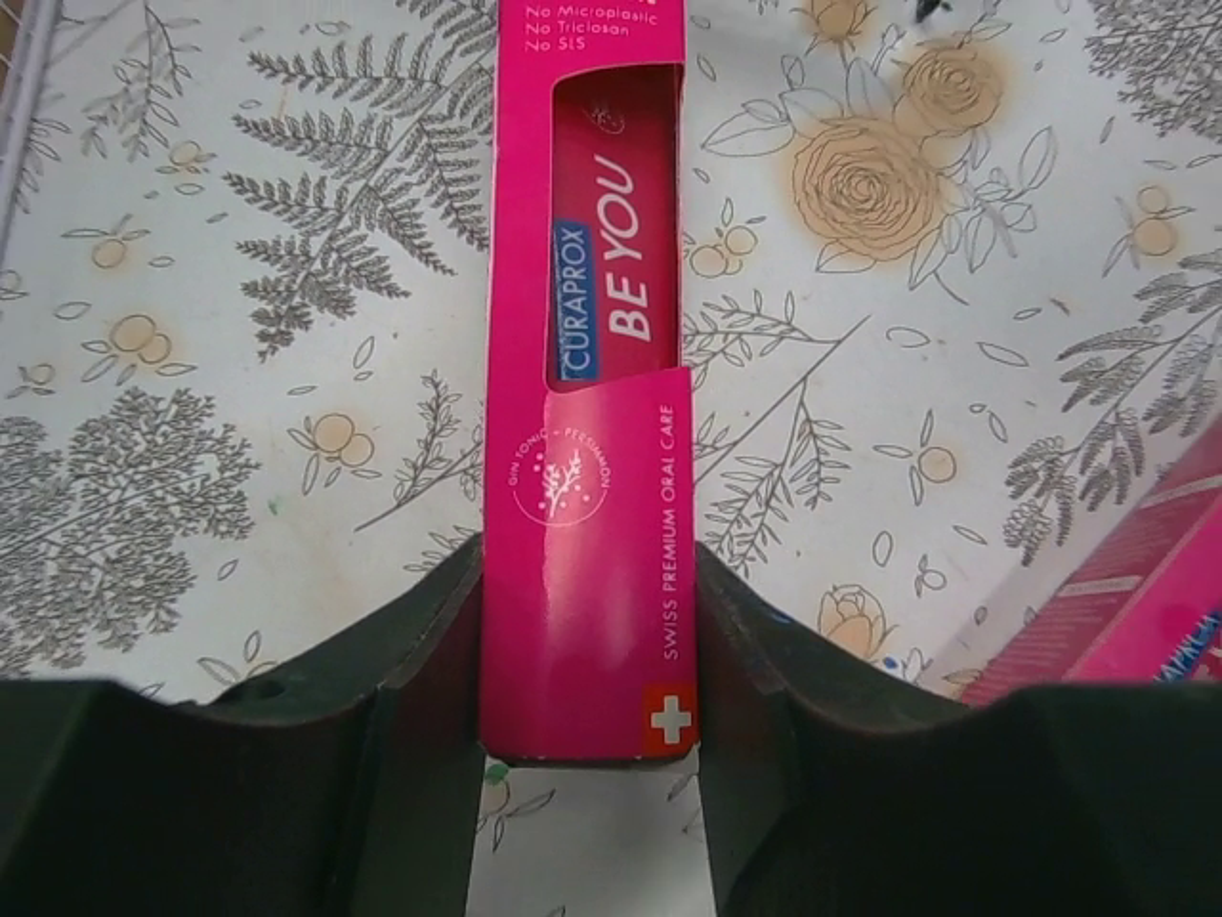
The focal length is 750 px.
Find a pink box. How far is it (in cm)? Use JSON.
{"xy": [587, 667], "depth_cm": 11.4}
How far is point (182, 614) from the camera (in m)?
0.176
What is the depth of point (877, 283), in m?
0.194
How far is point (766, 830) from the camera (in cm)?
7.0
